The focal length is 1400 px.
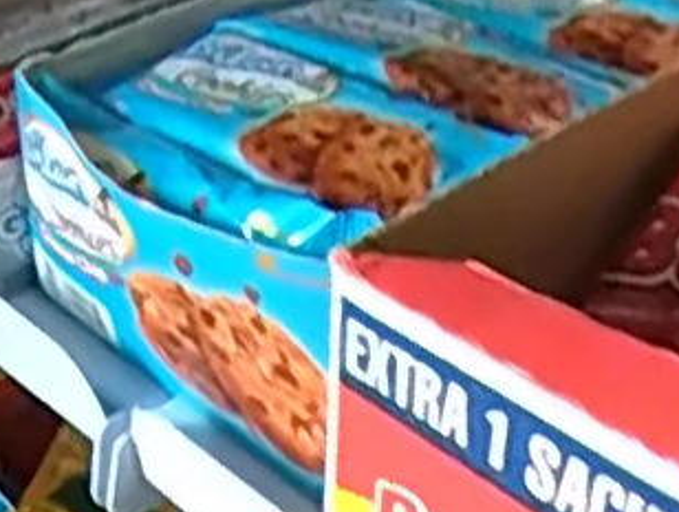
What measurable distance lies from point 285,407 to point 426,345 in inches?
2.95

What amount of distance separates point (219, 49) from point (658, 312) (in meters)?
0.138

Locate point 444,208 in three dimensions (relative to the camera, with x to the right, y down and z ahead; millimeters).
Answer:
(22, -10, 305)

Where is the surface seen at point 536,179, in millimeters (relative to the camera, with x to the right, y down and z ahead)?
(44, -17, 322)

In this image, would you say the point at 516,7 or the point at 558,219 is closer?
the point at 558,219

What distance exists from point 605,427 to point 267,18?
0.208m

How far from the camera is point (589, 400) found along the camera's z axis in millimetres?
245

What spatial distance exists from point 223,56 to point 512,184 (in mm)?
105

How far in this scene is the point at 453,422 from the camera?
27.1cm

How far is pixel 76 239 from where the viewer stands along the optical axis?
36.8cm

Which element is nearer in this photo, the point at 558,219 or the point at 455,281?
the point at 455,281

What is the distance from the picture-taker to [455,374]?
0.868ft

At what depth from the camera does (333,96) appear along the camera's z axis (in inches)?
14.15

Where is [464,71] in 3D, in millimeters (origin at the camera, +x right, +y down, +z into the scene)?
(33, -49, 381)

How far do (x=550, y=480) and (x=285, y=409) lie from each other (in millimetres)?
90

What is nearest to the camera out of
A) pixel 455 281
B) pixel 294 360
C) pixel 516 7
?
pixel 455 281

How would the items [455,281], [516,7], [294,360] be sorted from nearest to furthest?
[455,281]
[294,360]
[516,7]

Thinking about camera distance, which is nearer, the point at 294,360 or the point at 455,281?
the point at 455,281

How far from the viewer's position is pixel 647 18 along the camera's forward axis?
0.427 m

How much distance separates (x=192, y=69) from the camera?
38.0 cm

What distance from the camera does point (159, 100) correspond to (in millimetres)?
371

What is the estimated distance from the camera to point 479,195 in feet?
1.023

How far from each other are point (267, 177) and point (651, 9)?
0.157 metres
